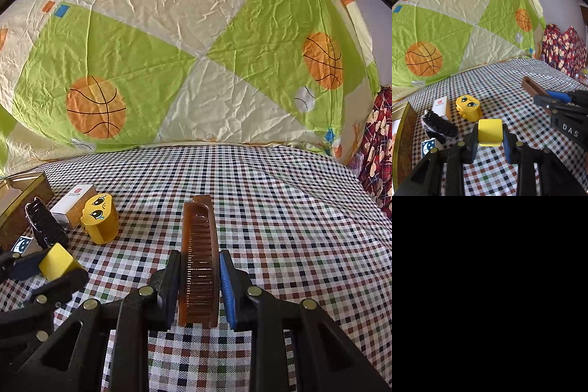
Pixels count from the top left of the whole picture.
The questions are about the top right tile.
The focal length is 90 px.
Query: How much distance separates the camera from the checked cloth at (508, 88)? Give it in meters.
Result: about 0.267 m
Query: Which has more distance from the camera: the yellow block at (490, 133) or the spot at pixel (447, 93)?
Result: the spot at pixel (447, 93)
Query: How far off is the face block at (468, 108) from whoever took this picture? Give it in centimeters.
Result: about 17.1 cm
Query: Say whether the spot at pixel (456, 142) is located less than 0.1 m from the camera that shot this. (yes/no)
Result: no
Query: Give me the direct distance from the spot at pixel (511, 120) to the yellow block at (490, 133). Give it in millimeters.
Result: about 87 mm
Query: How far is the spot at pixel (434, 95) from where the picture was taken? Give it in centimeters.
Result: about 28.1 cm
